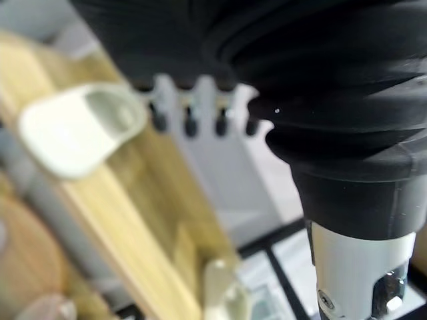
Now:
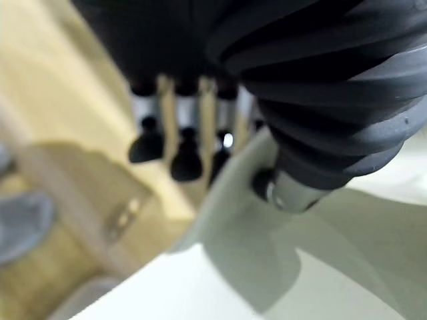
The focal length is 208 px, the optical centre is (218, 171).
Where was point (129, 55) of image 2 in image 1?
on the gripper
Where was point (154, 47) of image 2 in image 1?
on the gripper
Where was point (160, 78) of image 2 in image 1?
on the gripper
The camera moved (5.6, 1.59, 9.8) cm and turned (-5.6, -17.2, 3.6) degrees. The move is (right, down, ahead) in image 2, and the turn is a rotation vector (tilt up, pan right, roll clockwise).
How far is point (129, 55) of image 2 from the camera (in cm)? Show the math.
Same point in image 1: it moves with the camera, so can't triangulate
Estimated depth: about 10.6 cm
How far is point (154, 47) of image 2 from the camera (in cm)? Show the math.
Same point in image 1: it moves with the camera, so can't triangulate
Estimated depth: about 10.3 cm
